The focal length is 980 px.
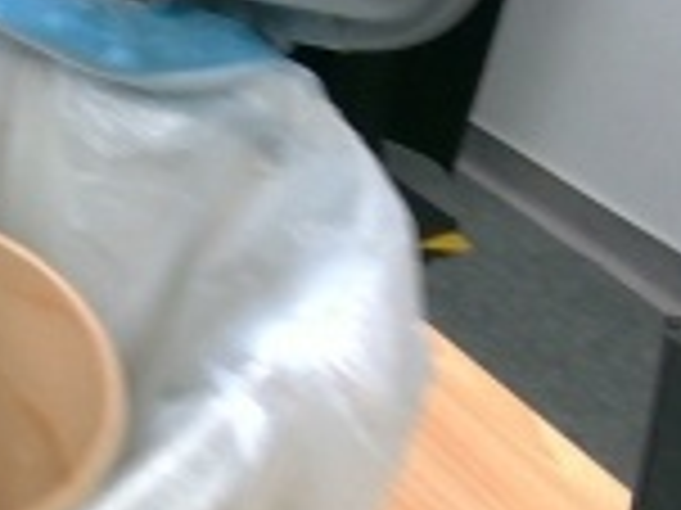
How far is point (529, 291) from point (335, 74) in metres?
0.468

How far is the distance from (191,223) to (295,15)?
0.189ft

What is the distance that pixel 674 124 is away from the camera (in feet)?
5.182

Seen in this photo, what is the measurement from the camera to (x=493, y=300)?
5.304ft

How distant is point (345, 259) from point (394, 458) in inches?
1.50

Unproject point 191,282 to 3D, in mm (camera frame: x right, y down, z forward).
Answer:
(-40, 7, 257)

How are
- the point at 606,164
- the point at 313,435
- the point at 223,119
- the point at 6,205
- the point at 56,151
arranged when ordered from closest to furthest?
the point at 313,435, the point at 223,119, the point at 56,151, the point at 6,205, the point at 606,164

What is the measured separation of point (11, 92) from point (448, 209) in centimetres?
155.6

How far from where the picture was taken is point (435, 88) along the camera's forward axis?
1.590 metres

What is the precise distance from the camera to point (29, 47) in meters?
0.262

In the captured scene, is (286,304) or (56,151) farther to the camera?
(56,151)

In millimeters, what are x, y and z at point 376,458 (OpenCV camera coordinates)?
(6, 36, 177)

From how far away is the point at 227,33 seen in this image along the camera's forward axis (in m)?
0.246

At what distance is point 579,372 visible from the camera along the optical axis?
150.2cm

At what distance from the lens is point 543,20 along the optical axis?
168.4 centimetres

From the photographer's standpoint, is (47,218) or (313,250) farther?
(47,218)

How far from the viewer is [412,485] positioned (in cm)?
46.7

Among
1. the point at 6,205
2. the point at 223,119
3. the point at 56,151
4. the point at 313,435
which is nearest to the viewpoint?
the point at 313,435

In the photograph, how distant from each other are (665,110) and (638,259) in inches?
9.84

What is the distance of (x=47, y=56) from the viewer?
26.1 cm

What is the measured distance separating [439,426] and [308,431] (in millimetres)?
352

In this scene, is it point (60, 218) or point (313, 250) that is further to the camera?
point (60, 218)

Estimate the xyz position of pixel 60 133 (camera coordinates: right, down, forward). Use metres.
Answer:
(-0.078, -0.034, 0.266)
